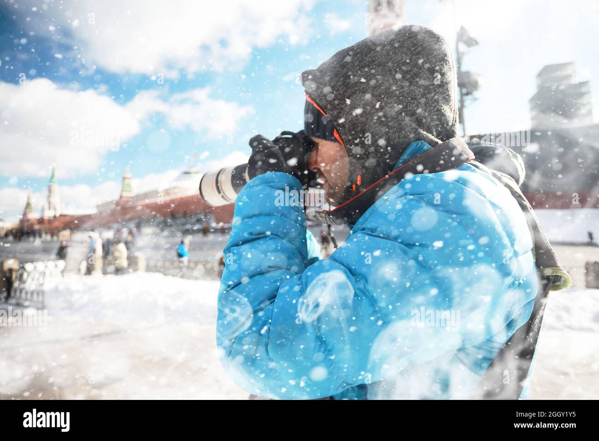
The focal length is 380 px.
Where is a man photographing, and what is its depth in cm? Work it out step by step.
Location: (384, 247)
Endpoints: (345, 398), (417, 29)
Span in the image = √((417 − 345)² + (398 − 29)²) = 376 px
Real span ≈ 63.5 cm
Depth = focal length × real span ÷ span in the image = 380 × 63.5 ÷ 376 = 64.2 cm
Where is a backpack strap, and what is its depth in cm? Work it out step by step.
Location: (527, 334)
Endpoints: (511, 399), (514, 181)
Span in the image = √((514 − 511)² + (399 − 181)²) = 218 px
Real span ≈ 38.1 cm
Depth = focal length × real span ÷ span in the image = 380 × 38.1 ÷ 218 = 66.4 cm
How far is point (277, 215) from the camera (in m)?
0.753
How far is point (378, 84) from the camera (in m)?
0.748
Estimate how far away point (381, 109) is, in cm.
75.1
